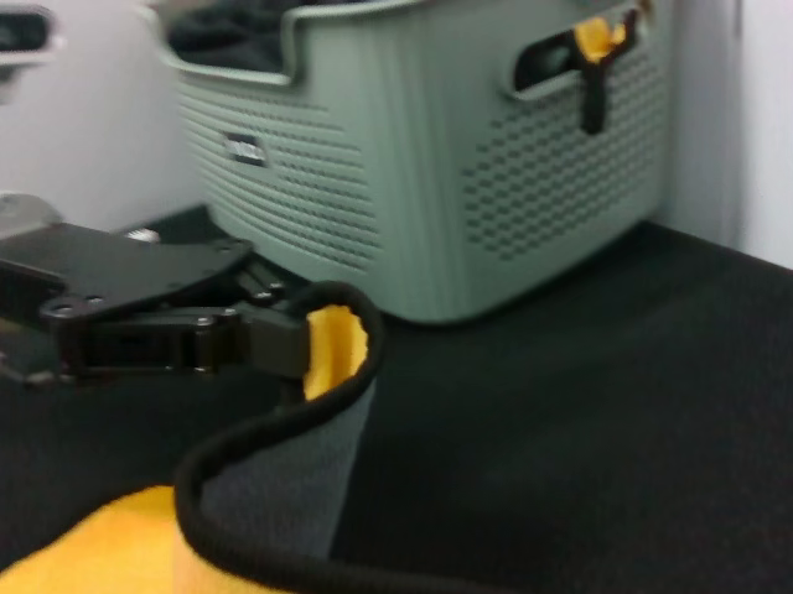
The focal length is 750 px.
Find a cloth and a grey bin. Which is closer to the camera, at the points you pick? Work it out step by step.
Cloth: pixel (232, 34), depth ≈ 47.9 cm
Grey bin: pixel (419, 182), depth ≈ 39.7 cm
Compare the depths: 39.7 < 47.9
Closer: grey bin
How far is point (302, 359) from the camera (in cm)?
26.4
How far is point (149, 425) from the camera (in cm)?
40.6
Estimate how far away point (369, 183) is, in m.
0.41
